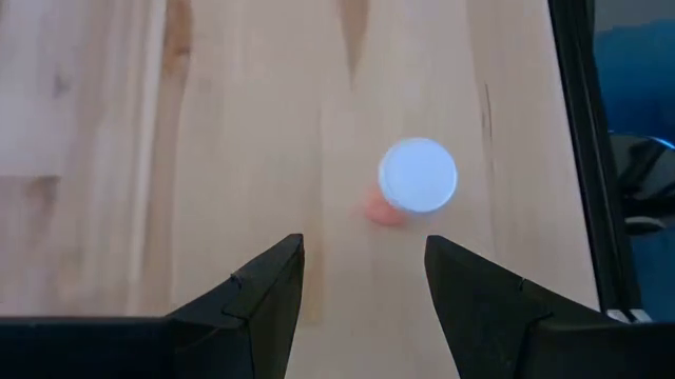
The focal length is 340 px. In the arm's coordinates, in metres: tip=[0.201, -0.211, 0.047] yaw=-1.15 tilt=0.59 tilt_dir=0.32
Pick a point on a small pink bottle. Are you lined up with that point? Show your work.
Small pink bottle: at (406, 190)
Going straight down, the gripper lands at: (351, 260)
Error right in the image ≈ 0.013 m
Error up in the image ≈ 0.021 m
Image right, in the arm's axes = (cos(yaw), sin(yaw)) = (cos(-1.15), sin(-1.15)) = (0.408, -0.913)
Image up, in the arm's axes = (-sin(yaw), cos(yaw)) = (0.913, 0.408)
Move = error right × image right + error up × image up = 0.013 × (0.408, -0.913) + 0.021 × (0.913, 0.408) = (0.024, -0.003) m
New position = tip + move = (0.201, -0.211) + (0.024, -0.003) = (0.225, -0.214) m
Distance to move = √(0.024² + (-0.003)²) = 0.024 m
Lined up (within 0.02 m)? 0.024 ≥ 0.02, so no
